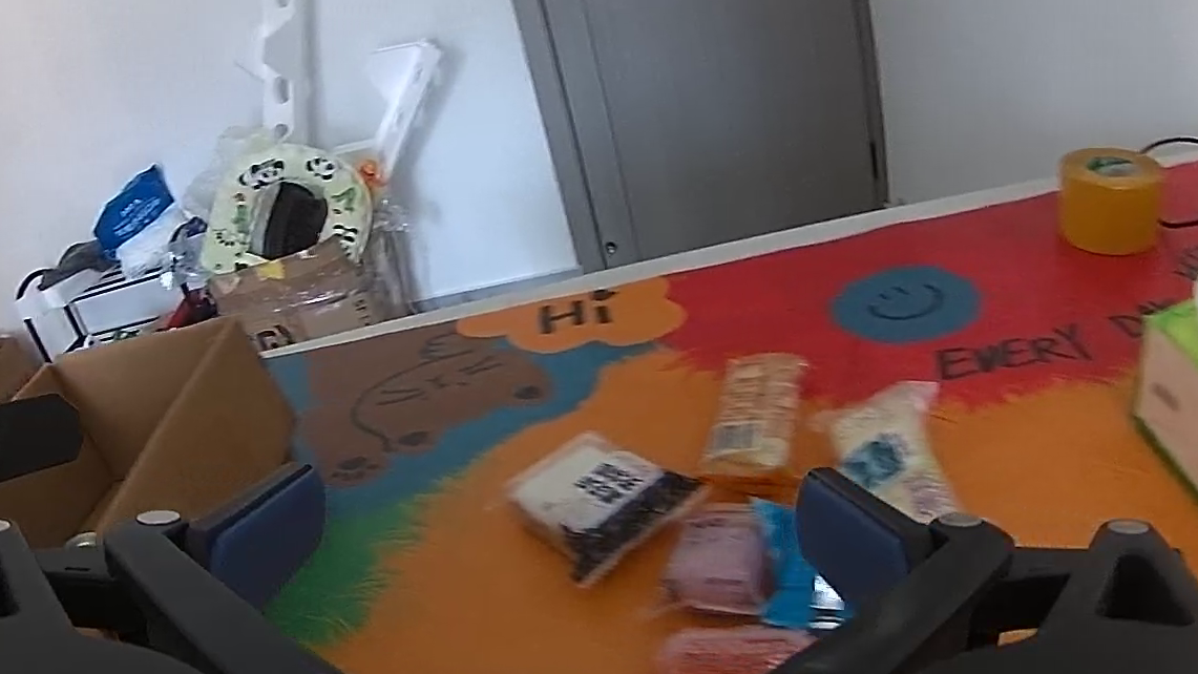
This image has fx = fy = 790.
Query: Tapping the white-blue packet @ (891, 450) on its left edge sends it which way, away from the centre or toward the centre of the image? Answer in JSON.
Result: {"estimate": "away from the centre"}
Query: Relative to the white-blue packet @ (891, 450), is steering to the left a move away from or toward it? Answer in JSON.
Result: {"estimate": "away from"}
